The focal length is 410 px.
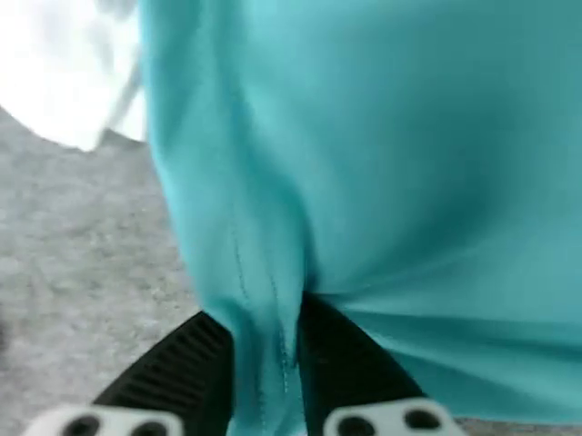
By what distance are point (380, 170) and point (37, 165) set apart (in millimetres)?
71

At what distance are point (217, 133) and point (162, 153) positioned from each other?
0.012 meters

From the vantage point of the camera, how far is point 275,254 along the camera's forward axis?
0.096m

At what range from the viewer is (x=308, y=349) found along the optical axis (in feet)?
0.312

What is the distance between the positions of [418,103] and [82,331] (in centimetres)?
10.6

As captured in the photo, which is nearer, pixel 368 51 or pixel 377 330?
pixel 368 51

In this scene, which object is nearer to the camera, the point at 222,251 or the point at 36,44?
the point at 36,44

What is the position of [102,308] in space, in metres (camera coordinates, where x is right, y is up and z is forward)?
(-0.048, -0.025, 0.112)

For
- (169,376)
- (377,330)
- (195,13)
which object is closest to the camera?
(195,13)

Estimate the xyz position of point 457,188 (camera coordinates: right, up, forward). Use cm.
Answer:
(3.7, 0.5, 8.7)

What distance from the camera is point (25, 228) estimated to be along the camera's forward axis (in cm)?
9.7

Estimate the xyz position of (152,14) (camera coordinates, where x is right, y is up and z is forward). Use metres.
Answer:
(-0.021, 0.032, 0.068)

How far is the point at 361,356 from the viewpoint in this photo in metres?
0.093

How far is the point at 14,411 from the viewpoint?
0.144m

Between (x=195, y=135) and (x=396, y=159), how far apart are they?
4.0cm

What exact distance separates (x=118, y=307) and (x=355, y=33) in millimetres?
90

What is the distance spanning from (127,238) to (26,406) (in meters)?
0.090

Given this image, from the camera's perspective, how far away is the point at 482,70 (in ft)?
0.239

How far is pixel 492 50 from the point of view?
0.232ft

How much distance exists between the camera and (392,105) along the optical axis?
0.253 feet

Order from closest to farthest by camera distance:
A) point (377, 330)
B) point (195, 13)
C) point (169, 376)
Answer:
point (195, 13) < point (169, 376) < point (377, 330)

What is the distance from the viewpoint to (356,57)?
0.072m

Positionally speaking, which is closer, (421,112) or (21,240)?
(421,112)
